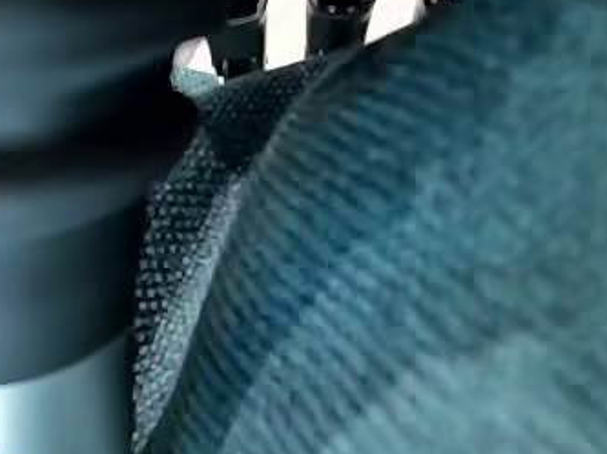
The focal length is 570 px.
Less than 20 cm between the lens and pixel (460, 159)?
yes

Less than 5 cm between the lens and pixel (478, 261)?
no

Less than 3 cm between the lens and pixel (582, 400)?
no

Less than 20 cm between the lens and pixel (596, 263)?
yes

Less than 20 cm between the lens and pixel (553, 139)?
yes

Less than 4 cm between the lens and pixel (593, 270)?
no

